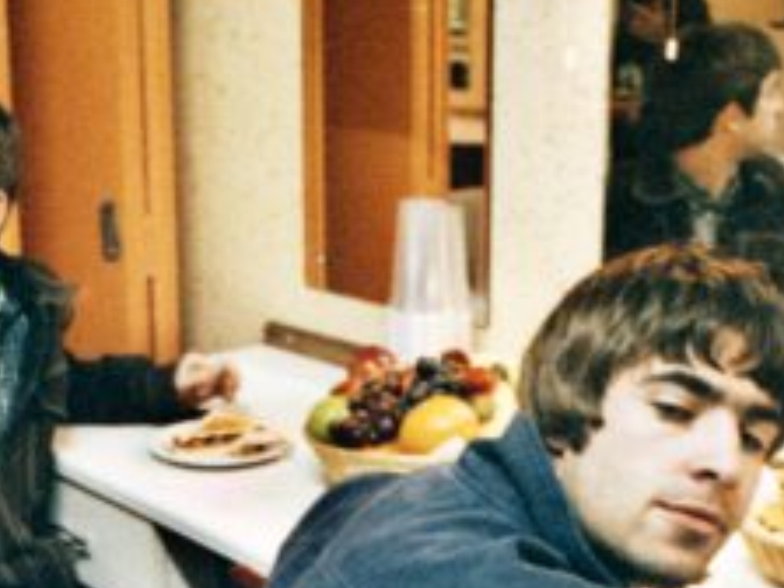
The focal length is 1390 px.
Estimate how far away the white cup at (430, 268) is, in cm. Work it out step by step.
Edge pixels: (431, 197), (430, 356)
True size ≈ 29.1 cm
Size in pixels = sqrt((431 - 430)^2 + (356 - 197)^2) = 159 px
Depth = focal length * true size / size in pixels = 1390 * 29.1 / 159 = 254.4 cm
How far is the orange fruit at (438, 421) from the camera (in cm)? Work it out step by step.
Edge pixels: (395, 441), (475, 409)
True size ≈ 12.7 cm
Size in pixels = sqrt((475 - 395)^2 + (441 - 409)^2) = 86 px
Depth = focal length * true size / size in pixels = 1390 * 12.7 / 86 = 205.3 cm
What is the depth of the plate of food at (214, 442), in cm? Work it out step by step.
Edge pixels: (152, 445), (292, 445)
True size ≈ 23.4 cm
Size in pixels = 292 - 152 = 140 px
Depth = focal length * true size / size in pixels = 1390 * 23.4 / 140 = 232.3 cm
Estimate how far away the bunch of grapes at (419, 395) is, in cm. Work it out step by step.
Edge pixels: (316, 405), (494, 405)
True size ≈ 27.5 cm
Size in pixels = 494 - 316 = 178 px
Depth = focal length * true size / size in pixels = 1390 * 27.5 / 178 = 214.7 cm
